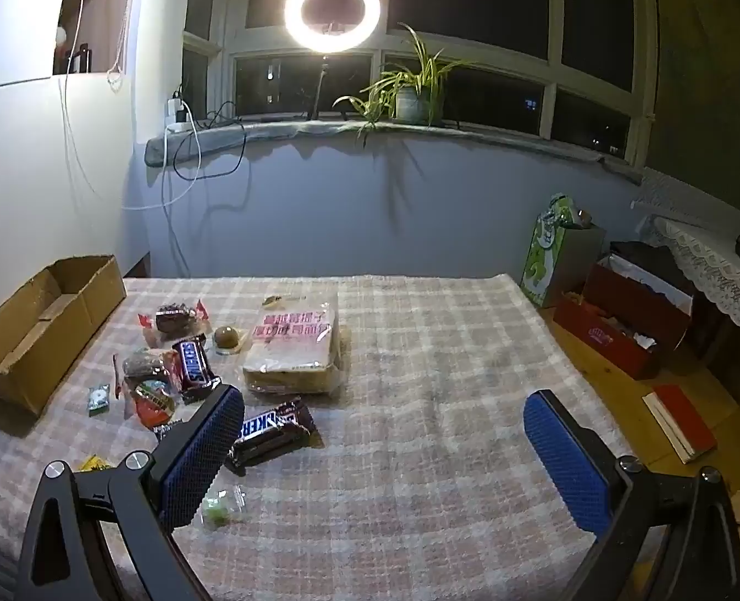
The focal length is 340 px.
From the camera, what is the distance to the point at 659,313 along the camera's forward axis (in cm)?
59.0

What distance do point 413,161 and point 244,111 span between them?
1044 millimetres

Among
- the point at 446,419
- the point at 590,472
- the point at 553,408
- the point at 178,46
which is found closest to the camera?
the point at 590,472

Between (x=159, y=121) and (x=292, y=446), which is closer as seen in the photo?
(x=292, y=446)

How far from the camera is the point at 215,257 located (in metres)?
0.88

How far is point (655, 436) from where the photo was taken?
18.69 inches

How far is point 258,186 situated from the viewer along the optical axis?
2.597ft

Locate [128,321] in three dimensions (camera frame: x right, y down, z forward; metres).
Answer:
(-0.315, 0.029, 0.360)

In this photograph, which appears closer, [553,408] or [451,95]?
[553,408]

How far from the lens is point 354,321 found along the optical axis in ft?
1.28

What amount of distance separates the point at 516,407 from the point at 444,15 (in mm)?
1657

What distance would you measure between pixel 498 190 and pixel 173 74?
42.14 inches

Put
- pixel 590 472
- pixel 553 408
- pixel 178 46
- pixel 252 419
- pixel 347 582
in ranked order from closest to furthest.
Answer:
pixel 590 472, pixel 553 408, pixel 347 582, pixel 252 419, pixel 178 46

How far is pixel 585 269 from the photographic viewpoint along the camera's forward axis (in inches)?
33.10

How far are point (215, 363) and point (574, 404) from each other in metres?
0.36

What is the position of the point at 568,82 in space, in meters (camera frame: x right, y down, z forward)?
(1.015, -1.125, 1.258)

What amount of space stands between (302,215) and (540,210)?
0.66m

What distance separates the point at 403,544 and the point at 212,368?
240 mm

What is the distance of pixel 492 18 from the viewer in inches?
44.07

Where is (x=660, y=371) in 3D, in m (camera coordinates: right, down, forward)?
(0.754, 0.191, 0.630)

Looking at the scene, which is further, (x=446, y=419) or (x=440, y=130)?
(x=440, y=130)

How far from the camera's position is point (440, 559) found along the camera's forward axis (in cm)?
16.6

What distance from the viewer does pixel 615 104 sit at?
129.1cm
